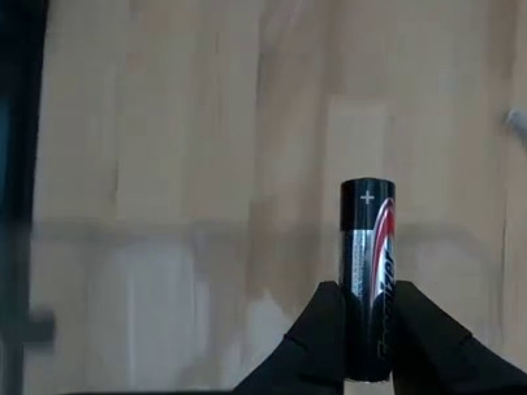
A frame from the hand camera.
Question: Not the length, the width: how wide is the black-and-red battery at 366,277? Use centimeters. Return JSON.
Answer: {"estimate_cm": 1.3}

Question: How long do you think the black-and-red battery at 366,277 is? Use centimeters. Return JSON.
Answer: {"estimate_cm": 4.5}

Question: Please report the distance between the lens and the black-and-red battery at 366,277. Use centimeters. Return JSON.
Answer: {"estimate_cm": 9.4}

